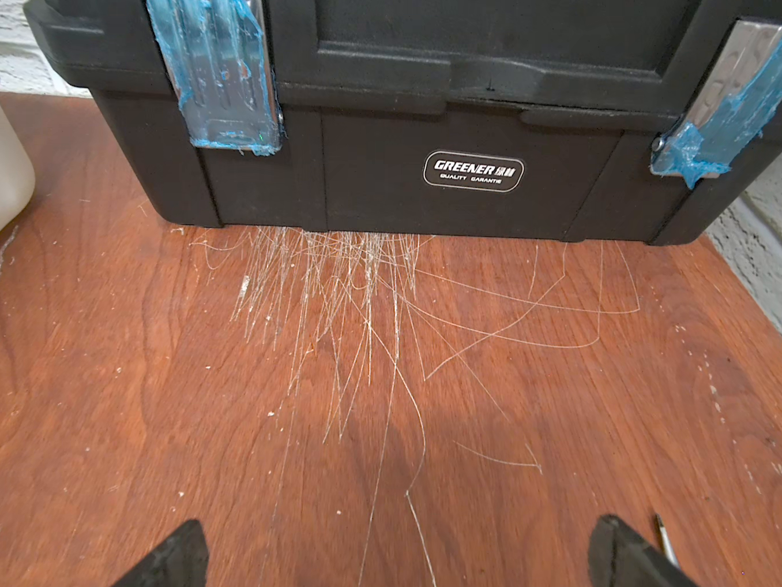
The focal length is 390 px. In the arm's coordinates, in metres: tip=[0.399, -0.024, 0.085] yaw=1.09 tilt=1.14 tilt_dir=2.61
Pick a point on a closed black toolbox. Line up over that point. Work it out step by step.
Closed black toolbox: pixel (467, 99)
Going straight down, the gripper lands at: (383, 580)
Error right in the image ≈ 0.027 m
Error up in the image ≈ 0.170 m
Image right, in the arm's axes = (cos(yaw), sin(yaw)) = (cos(1.09), sin(1.09)) = (0.462, 0.887)
Image up, in the arm's axes = (-sin(yaw), cos(yaw)) = (-0.887, 0.462)
Move = error right * image right + error up * image up = 0.027 * (0.462, 0.887) + 0.170 * (-0.887, 0.462) = (-0.138, 0.102) m
New position = tip + move = (0.399, -0.024) + (-0.138, 0.102) = (0.261, 0.078) m
Distance to move = sqrt((-0.138)^2 + 0.102^2) = 0.172 m
Lined up before moving (within 0.02 m)? 0.172 >= 0.02, so no
